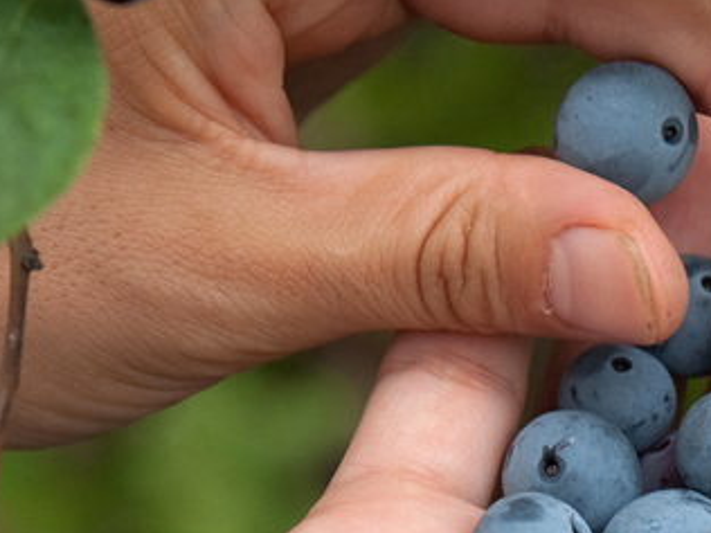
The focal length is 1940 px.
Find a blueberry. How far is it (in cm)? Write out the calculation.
Pixel: (628, 127)
Opposite edges: (565, 93), (689, 163)
Span in pixels = sqrt((689 - 565)^2 + (163 - 93)^2) = 142 px
Actual span: about 2.0 cm
Depth = focal length * actual span / span in pixels = 1940 * 2.0 / 142 = 27.3 cm
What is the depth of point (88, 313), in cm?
28.7
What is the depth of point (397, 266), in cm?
26.7
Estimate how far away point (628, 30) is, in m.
0.287
